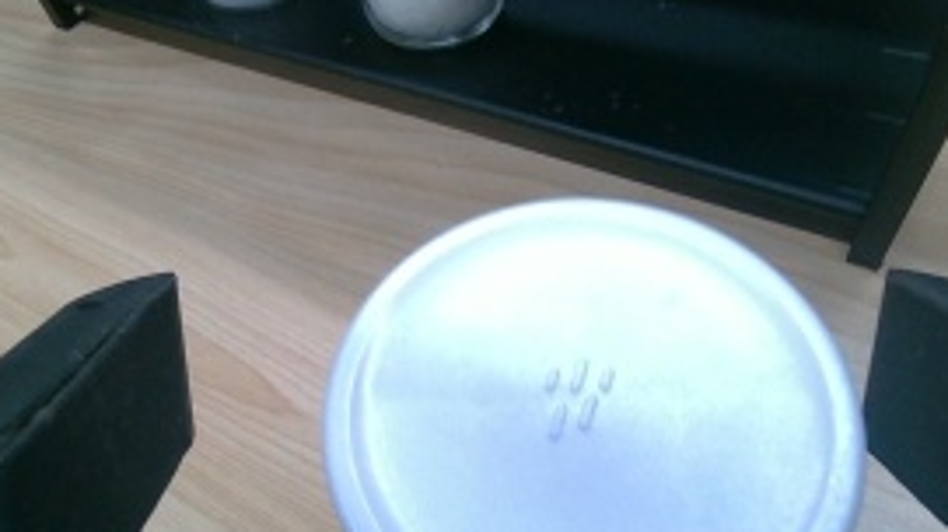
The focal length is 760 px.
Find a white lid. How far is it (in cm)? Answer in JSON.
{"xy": [592, 421], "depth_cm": 8.7}
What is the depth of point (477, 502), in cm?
8.3
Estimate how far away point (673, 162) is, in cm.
25.9
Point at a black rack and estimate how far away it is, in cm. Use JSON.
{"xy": [736, 47], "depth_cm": 29.8}
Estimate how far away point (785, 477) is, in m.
0.08
